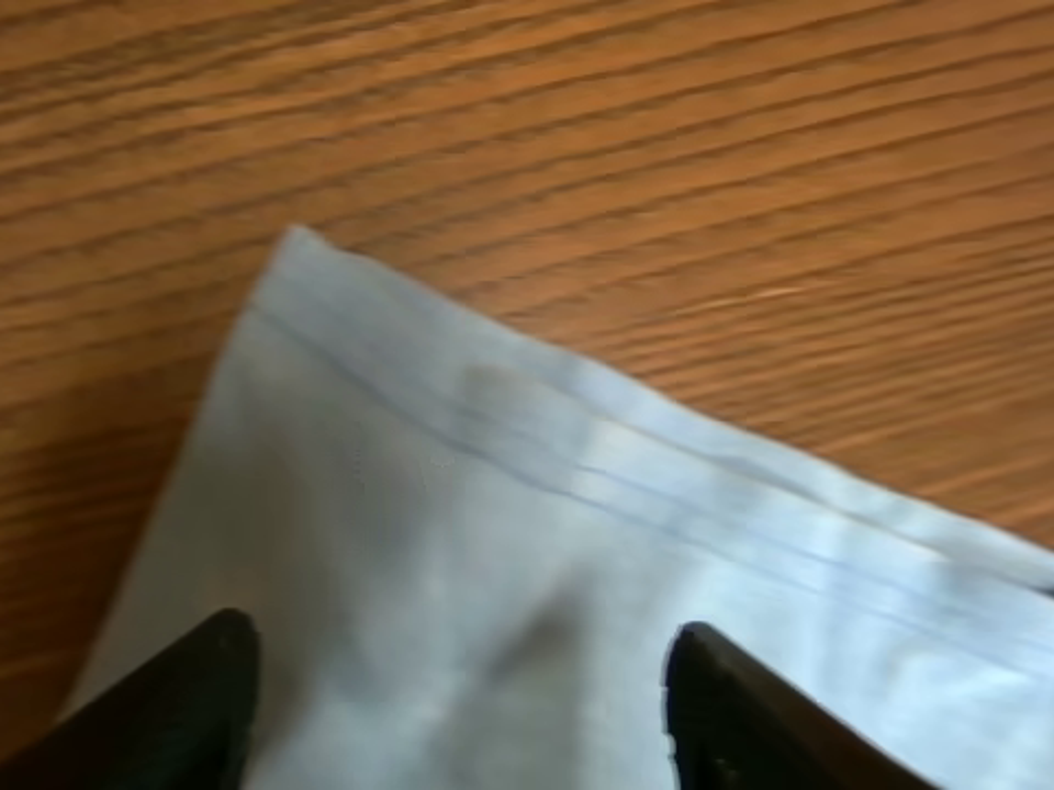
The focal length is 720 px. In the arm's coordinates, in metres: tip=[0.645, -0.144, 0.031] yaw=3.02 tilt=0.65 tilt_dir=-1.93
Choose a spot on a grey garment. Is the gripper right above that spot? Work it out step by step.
Grey garment: at (468, 516)
Where the gripper would land: (441, 627)
Offset right in the image ≈ 0.005 m
Offset up in the image ≈ 0.018 m
Image right, in the arm's axes = (cos(yaw), sin(yaw)) = (cos(3.02), sin(3.02)) = (-0.993, 0.121)
Image up, in the arm's axes = (-sin(yaw), cos(yaw)) = (-0.121, -0.993)
Move = offset right · image right + offset up · image up = 0.005 · (-0.993, 0.121) + 0.018 · (-0.121, -0.993) = (-0.007, -0.017) m
Target = tip + move = (0.645, -0.144) + (-0.007, -0.017) = (0.638, -0.161) m
Length of the move = √((-0.007)² + (-0.017)²) = 0.018 m
Lined up (within 0.02 m)? 0.018 < 0.02, so yes
